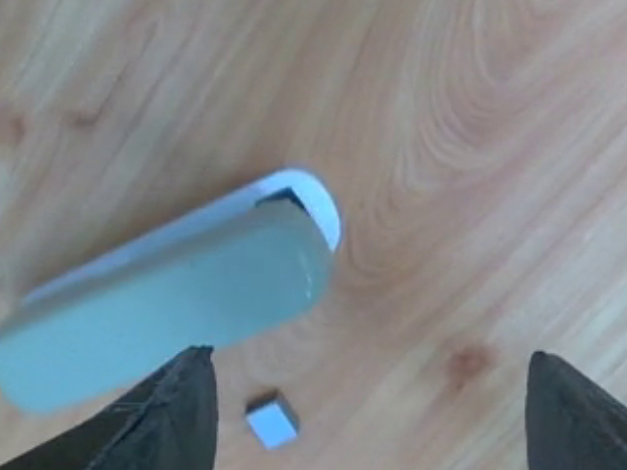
Query: What's the range from the camera to pixel x=462, y=111? Use cm. Just the number.
Result: 25.8
Query: I'd like to know the distance between pixel x=215, y=178 and pixel x=11, y=123. Use cm. Just the number.
Result: 6.2
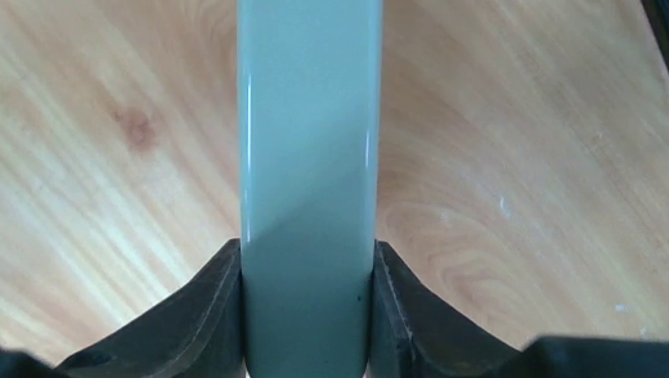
Query: What's the range from the camera to the table seen at x=112, y=49? Use cm. Just the number.
Result: 18.2
Query: I'd like to know the distance between pixel x=358, y=58 and the table seen at x=112, y=49. Use cm. Just the number.
Result: 11.1
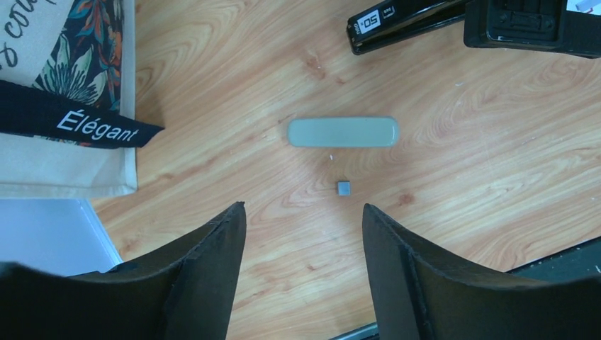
Query: What's the range from the camera to pixel x=264, y=88? Use cm. Just the number.
Result: 33.1
Query: I'd like to know the distance between pixel x=375, y=275 and the tiny grey staple strip seen at x=344, y=187. Use cm. Just the number.
Result: 20.6
